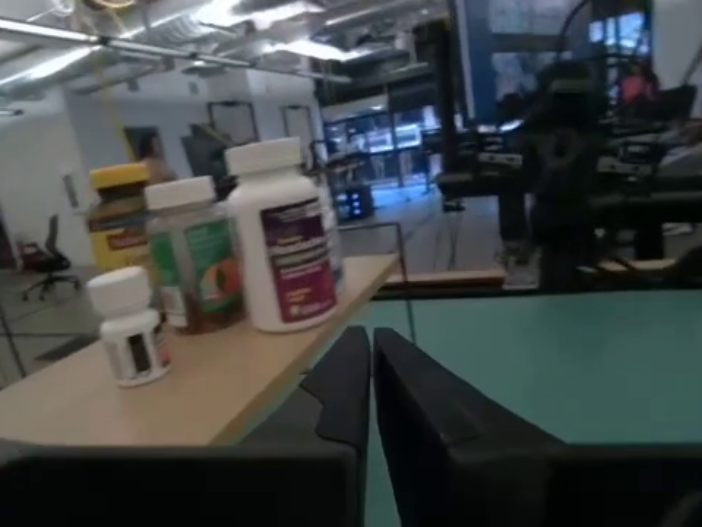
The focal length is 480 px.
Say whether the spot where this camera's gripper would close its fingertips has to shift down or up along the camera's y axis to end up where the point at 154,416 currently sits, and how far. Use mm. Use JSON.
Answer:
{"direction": "down", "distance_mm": 60}

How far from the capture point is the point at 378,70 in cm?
495.8

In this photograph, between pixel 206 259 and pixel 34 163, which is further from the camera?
pixel 34 163

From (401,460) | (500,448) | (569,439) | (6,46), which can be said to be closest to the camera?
(500,448)

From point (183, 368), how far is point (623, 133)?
0.490 meters

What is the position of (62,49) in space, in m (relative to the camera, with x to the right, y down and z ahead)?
(-2.788, -2.067, 4.409)

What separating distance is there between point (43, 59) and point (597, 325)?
5405mm

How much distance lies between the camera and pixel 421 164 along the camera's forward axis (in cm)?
488.2

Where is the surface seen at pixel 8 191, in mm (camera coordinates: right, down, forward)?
(-3381, -714, 4467)

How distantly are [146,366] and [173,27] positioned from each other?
5242 mm

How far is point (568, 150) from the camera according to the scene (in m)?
0.497

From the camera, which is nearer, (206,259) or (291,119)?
(206,259)

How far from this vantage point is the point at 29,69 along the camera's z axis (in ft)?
14.344

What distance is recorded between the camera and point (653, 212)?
0.986m

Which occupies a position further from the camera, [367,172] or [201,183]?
[367,172]

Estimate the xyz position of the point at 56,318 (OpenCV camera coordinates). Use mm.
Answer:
(-2566, 478, 3967)

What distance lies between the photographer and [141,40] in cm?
455.3

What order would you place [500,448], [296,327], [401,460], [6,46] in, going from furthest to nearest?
[6,46], [296,327], [401,460], [500,448]

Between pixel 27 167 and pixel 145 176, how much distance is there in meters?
5.135

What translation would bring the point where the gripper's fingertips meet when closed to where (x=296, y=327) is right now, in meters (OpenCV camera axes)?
(-0.042, 0.023, 0.213)

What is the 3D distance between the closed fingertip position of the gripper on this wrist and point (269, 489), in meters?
0.075

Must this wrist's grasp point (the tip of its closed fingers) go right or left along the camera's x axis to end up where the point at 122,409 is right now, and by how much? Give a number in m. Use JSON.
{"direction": "left", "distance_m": 0.132}

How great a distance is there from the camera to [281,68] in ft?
15.987

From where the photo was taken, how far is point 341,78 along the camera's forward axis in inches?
193.50

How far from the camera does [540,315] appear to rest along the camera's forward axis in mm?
652

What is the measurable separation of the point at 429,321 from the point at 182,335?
0.413m

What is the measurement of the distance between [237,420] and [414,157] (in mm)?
4821
